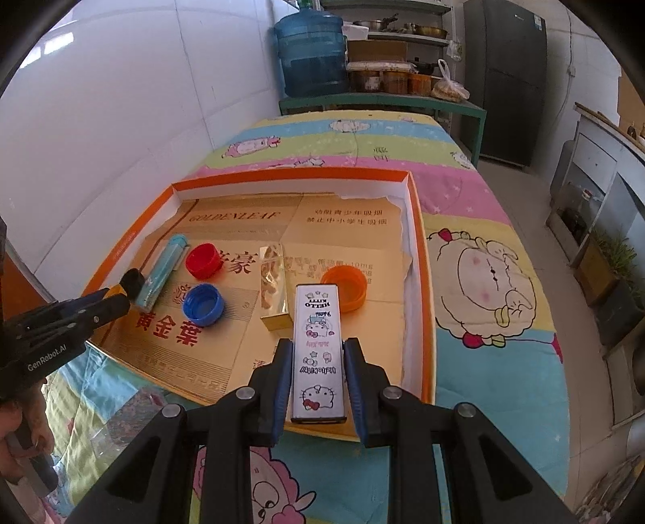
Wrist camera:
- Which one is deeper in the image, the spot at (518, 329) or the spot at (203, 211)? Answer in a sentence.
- Measured from the camera, the farther of the spot at (203, 211) and the spot at (518, 329) is the spot at (203, 211).
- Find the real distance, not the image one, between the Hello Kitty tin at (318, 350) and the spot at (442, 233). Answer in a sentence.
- distance from the Hello Kitty tin at (318, 350) to the spot at (442, 233) is roughly 16.2 cm
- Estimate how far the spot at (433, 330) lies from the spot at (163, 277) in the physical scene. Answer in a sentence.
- The Euclidean distance from the spot at (163, 277) to the spot at (433, 330) measures 21.0 cm.
